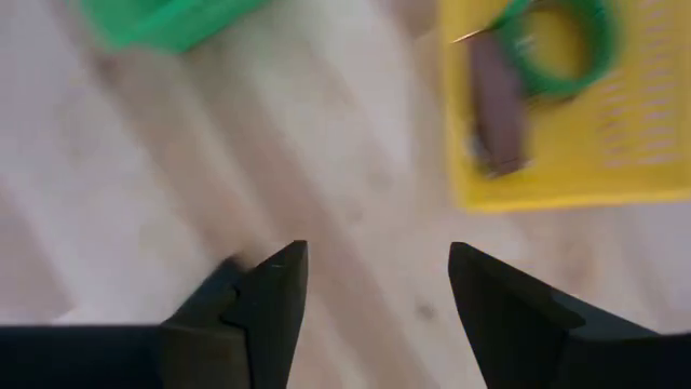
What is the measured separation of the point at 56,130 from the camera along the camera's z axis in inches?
8.80

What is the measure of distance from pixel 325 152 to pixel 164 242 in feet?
0.386

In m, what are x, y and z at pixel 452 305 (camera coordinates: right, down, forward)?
(0.067, 0.069, 0.219)

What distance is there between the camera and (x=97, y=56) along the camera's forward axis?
22.2cm

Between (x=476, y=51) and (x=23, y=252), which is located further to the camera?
(x=23, y=252)

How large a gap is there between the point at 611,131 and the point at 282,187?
0.199 meters

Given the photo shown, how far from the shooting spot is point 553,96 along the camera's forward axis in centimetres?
20.8

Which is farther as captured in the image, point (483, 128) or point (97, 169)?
point (97, 169)

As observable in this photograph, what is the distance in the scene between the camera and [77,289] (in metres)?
0.225

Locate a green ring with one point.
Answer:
(561, 44)

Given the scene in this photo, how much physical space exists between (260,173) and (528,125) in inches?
6.59

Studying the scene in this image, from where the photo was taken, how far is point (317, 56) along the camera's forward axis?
8.61 inches

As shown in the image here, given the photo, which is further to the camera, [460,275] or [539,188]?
[539,188]

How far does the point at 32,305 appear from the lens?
0.741 ft

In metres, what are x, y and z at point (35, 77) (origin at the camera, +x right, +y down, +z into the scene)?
(-0.199, -0.076, 0.223)

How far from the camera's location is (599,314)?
6.2 cm

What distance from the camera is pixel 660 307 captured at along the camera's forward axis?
0.216 m

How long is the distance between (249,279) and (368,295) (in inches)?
6.04
